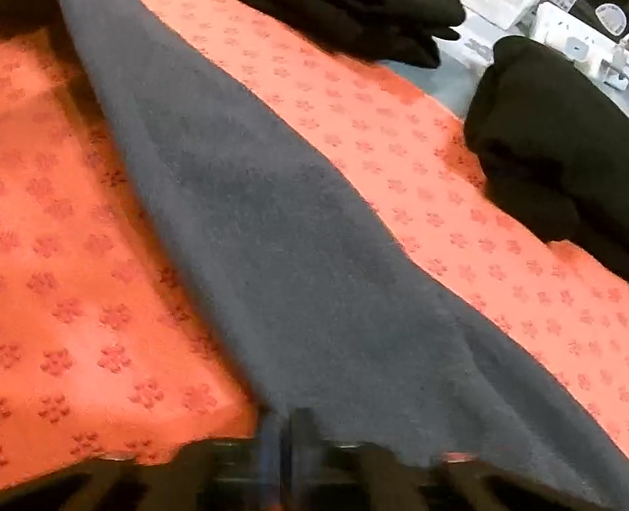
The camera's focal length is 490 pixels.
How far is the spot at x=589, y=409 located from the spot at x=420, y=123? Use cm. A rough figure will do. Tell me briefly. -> Somewhere around 21 cm.
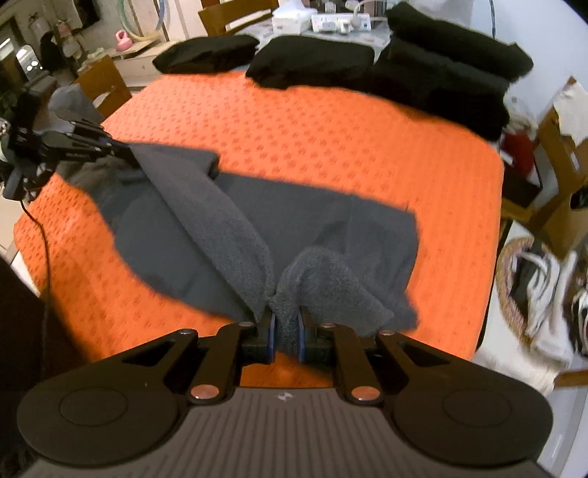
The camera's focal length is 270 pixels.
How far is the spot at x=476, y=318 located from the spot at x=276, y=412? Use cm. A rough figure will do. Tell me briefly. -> Somewhere around 28 cm.
